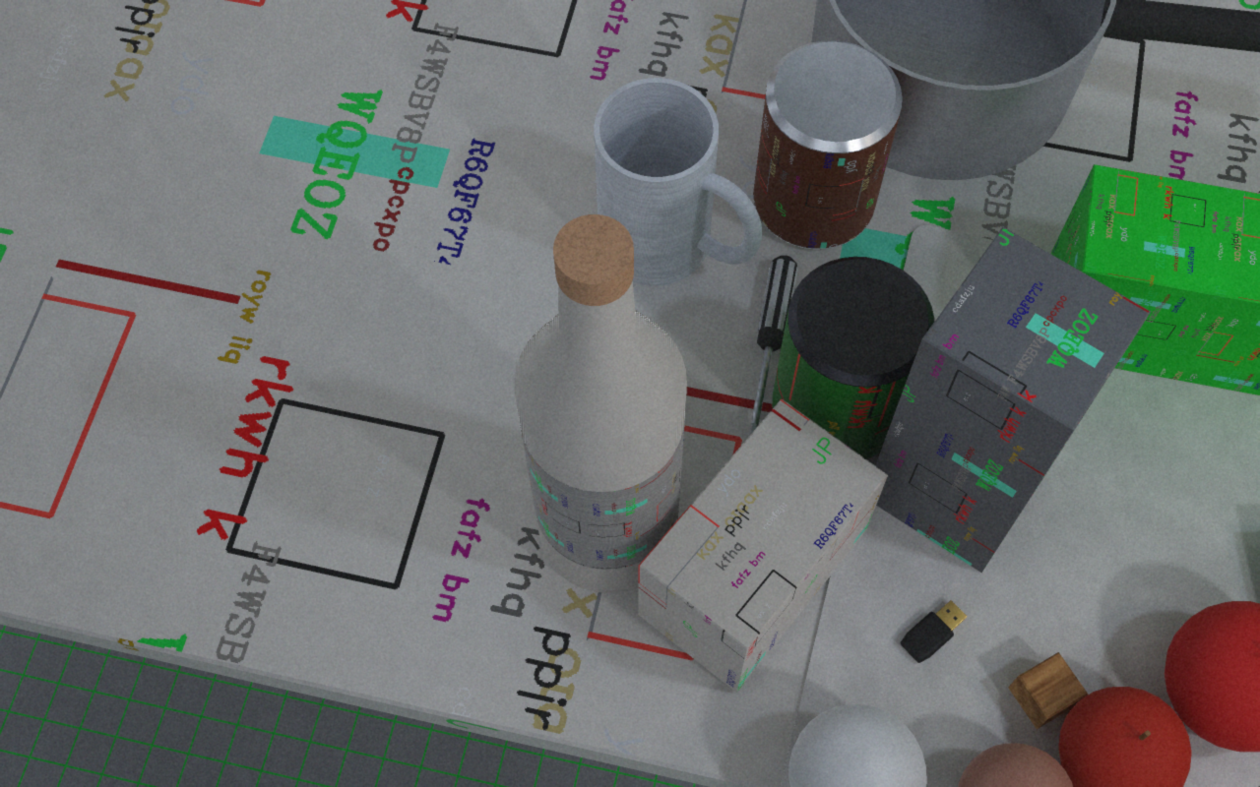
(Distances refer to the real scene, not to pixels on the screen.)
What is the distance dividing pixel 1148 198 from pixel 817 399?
0.209 m

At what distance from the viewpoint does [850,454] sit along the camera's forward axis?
0.766 m

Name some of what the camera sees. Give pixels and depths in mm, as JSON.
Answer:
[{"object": "box", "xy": [758, 543], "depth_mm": 746}, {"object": "screwdriver", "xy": [773, 321], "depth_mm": 878}]

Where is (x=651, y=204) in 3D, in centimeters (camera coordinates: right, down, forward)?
(1.1, -10.2, 82.4)

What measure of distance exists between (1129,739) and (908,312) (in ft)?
0.760

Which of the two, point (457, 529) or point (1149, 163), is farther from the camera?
point (1149, 163)

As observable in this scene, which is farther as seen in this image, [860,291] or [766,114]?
[766,114]

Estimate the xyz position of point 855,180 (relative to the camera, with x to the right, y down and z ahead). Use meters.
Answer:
(0.125, -0.118, 0.848)

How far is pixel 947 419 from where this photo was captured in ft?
2.345

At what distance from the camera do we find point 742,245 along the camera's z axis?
85.5 centimetres

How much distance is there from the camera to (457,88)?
38.06 inches

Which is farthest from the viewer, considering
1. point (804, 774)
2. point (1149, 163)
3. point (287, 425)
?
point (1149, 163)

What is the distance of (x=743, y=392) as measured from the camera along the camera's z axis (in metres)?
0.876

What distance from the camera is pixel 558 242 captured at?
571 mm

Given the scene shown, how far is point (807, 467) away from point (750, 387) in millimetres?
123

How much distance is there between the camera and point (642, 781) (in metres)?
1.680

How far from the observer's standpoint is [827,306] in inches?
30.41

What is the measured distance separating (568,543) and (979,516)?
0.683ft
